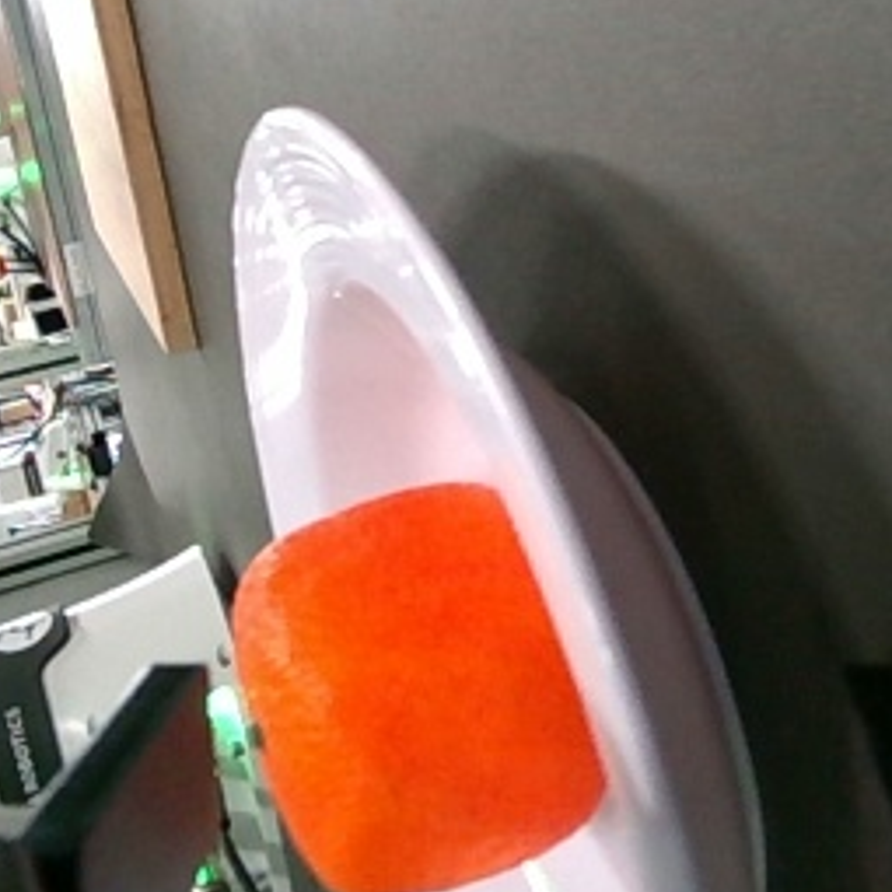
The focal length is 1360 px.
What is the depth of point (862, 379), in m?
0.146
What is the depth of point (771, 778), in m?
0.188
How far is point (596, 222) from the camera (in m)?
0.201
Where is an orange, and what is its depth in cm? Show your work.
Pixel: (414, 690)
Endpoints: (336, 511), (480, 879)
Apparent size = √((480 - 336)² + (879 - 511)²) = 395 px
Real size ≈ 6.1 cm
Depth = focal length · real size / apparent size = 1360 · 6.1 / 395 = 21.0 cm
